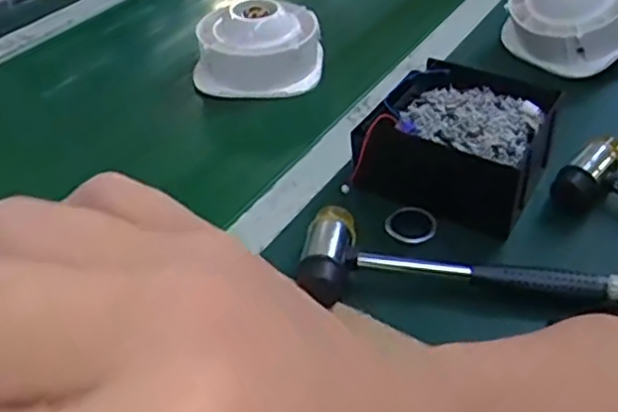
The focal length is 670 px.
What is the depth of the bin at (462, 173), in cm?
56.9
